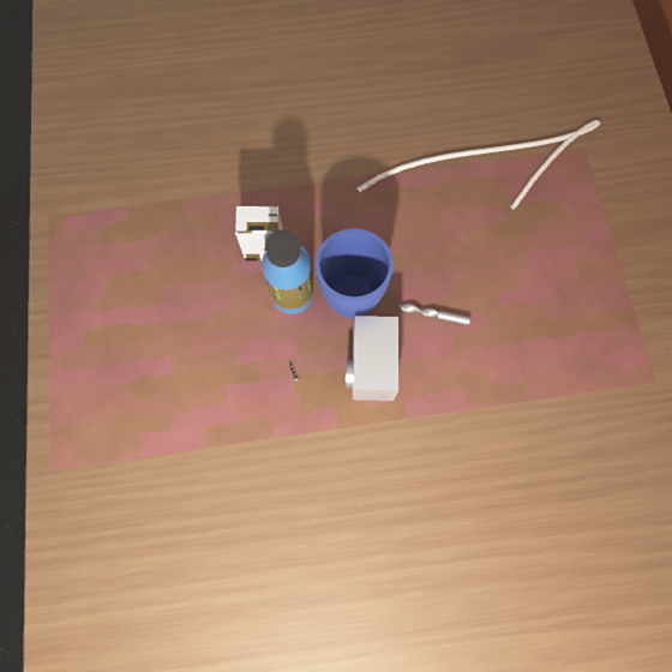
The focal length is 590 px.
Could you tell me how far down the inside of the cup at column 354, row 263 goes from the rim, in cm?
8.0
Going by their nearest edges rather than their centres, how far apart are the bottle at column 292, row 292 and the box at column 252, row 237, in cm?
1.7
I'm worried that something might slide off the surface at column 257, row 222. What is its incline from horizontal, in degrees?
0
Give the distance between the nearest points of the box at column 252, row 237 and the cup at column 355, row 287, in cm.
4.8
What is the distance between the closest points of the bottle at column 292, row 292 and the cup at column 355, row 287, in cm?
0.5
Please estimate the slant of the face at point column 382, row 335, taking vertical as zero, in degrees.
90
